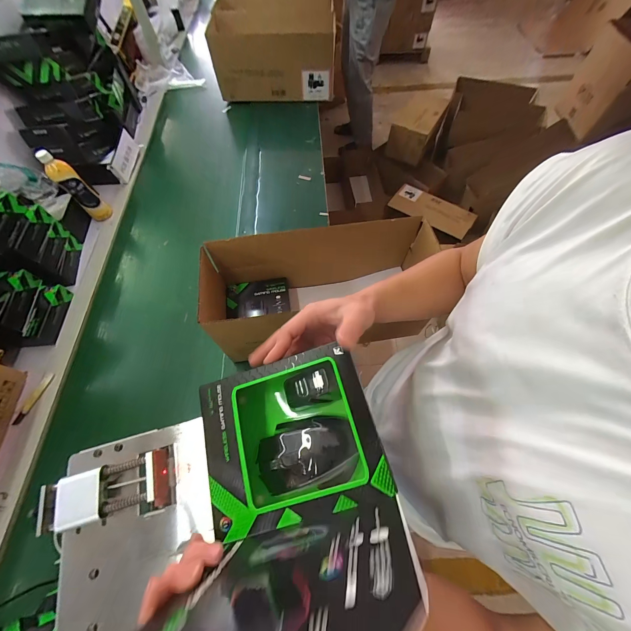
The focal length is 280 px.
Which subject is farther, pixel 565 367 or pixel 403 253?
pixel 403 253

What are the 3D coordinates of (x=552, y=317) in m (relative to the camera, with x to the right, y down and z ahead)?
(0.175, 0.002, 0.206)

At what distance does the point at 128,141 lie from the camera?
1035 mm

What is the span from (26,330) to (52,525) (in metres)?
0.626

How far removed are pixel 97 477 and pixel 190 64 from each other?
221.0cm

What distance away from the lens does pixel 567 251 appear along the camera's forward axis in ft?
0.686

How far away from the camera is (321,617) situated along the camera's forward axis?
0.134 metres

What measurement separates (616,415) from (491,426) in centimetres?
9.0

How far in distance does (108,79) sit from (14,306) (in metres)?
0.905

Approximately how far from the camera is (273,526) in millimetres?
267

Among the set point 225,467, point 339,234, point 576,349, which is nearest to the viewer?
point 576,349

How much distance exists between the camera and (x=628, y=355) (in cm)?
16.6

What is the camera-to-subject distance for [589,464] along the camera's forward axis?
0.176 meters

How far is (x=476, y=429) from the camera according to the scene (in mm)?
260

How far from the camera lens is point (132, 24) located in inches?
47.49

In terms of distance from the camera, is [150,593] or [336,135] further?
[336,135]

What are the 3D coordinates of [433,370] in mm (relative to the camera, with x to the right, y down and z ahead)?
(142, 66, 335)

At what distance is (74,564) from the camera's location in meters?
0.299

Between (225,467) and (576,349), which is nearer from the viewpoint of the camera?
(576,349)

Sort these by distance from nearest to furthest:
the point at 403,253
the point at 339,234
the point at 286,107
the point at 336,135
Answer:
the point at 339,234
the point at 403,253
the point at 286,107
the point at 336,135

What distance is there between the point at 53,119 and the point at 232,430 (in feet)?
3.978

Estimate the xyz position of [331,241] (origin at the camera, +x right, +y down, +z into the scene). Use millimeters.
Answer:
(37, -172, 649)

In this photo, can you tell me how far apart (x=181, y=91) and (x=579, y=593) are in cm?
176.8
